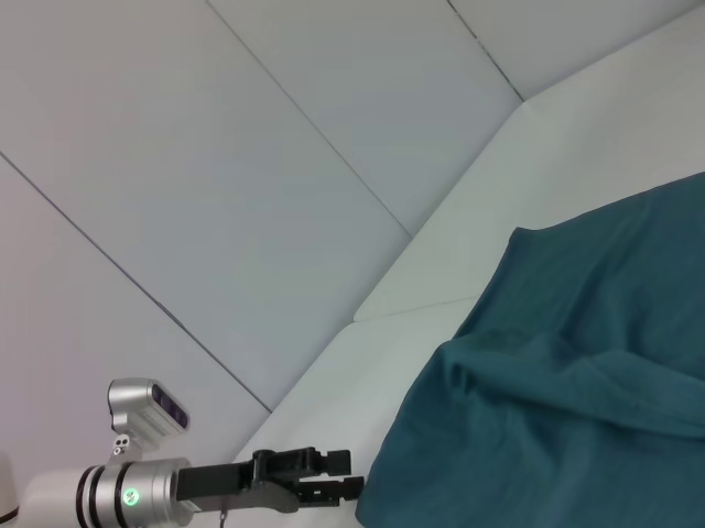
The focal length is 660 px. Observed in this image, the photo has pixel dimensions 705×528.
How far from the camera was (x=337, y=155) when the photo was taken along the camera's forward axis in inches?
44.65

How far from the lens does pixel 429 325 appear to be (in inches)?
32.36

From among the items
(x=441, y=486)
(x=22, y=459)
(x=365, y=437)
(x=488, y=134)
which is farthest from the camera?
(x=488, y=134)

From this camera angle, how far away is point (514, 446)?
0.507m

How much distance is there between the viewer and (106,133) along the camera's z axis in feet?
3.168

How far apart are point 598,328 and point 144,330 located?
65.6 centimetres

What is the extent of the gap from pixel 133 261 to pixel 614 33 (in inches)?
32.63

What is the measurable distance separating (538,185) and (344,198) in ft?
1.146

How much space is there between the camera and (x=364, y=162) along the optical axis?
1.158 meters

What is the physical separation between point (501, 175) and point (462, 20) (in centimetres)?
35.4

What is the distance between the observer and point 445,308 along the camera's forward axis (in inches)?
32.35

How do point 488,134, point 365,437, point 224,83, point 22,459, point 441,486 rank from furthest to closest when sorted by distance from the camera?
1. point 488,134
2. point 224,83
3. point 22,459
4. point 365,437
5. point 441,486

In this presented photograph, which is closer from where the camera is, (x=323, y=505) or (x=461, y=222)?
(x=323, y=505)

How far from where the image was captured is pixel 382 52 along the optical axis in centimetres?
118.6

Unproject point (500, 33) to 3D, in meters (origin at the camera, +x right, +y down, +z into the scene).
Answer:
(0.254, -0.419, 1.201)

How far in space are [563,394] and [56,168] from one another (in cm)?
74.8

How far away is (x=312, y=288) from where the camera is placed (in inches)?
43.07

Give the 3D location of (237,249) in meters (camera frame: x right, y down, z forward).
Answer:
(-0.189, -0.029, 1.042)

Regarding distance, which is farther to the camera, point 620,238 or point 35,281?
point 35,281

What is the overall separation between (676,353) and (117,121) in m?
0.813

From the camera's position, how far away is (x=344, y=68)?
1148mm

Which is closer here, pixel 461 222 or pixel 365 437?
pixel 365 437

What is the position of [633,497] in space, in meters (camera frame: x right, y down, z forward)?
(0.156, 0.131, 0.382)
